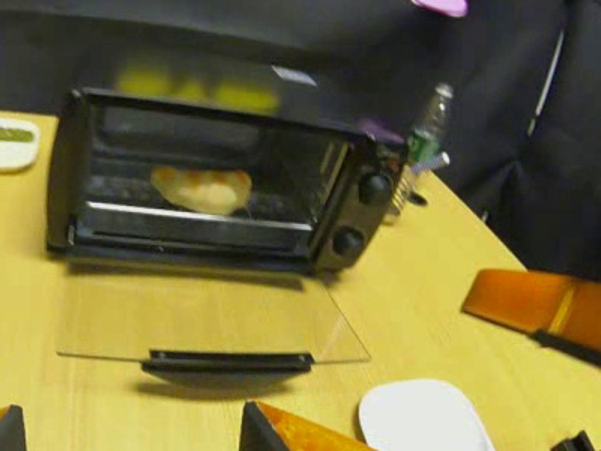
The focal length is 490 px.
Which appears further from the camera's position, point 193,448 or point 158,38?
point 158,38

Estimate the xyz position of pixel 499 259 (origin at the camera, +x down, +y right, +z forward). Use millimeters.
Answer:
(57, 307, 685)

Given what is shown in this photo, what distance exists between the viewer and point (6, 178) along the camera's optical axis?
1.556 feet

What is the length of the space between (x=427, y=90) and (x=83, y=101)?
2.598 feet

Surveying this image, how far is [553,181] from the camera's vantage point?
1.04 meters

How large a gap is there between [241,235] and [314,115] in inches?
5.81

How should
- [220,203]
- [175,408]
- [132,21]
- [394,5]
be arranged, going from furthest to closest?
[394,5] → [132,21] → [220,203] → [175,408]

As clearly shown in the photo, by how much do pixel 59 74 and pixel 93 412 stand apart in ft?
2.07

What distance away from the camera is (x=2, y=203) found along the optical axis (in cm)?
43.4

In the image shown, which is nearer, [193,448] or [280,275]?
[193,448]

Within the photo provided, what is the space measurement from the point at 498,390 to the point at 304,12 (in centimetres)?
71.4

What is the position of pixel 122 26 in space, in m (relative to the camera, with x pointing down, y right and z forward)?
(-0.368, -0.266, 0.673)

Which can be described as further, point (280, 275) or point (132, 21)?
point (132, 21)

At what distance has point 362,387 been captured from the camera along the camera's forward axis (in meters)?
0.39

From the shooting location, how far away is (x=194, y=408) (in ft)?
1.05

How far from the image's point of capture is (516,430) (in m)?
0.39

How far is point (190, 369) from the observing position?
30.8cm

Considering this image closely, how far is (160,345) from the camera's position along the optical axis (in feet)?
1.18

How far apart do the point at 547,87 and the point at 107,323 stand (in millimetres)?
1137

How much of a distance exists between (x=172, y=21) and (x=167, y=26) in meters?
0.01

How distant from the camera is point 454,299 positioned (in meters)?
0.56

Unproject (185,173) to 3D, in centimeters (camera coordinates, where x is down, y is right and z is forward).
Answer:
(-5.5, -10.7, 43.9)

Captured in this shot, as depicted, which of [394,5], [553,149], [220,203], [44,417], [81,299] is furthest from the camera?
[553,149]
